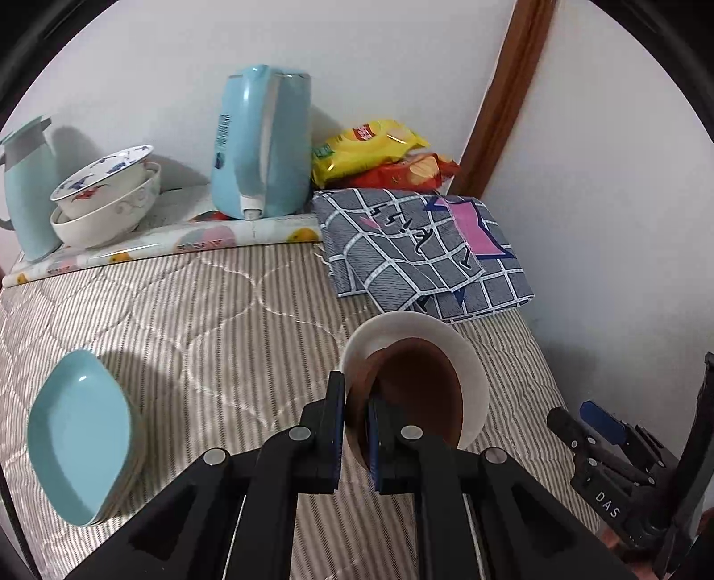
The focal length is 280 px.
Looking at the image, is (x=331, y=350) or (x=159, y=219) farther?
(x=159, y=219)

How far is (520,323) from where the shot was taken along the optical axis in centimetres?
33.8

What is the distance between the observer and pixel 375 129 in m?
0.360

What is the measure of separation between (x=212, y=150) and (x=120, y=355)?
1.164 ft

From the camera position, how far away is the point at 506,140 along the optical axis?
41.6 centimetres

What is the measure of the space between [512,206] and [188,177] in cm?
61.4

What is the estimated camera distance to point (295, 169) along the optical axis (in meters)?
0.312

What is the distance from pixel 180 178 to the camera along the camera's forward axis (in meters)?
0.374

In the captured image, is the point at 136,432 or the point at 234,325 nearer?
the point at 136,432

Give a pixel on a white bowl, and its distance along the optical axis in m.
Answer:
(464, 356), 0.218 m

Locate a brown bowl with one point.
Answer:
(415, 392)

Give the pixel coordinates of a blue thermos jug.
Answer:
[26, 187]

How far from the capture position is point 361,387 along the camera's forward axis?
0.106 metres

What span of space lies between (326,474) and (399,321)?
169 millimetres

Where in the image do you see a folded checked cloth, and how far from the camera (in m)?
(420, 250), 0.311 m

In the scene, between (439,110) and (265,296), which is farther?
(439,110)

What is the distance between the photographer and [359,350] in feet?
0.669

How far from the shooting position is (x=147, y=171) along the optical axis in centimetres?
26.8

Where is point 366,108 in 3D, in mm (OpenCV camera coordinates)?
(24, -353, 383)

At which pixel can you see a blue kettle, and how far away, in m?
(261, 142), 0.216 m

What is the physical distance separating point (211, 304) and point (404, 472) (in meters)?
0.257

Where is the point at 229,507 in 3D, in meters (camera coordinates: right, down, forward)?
(-0.034, 0.054, 0.055)
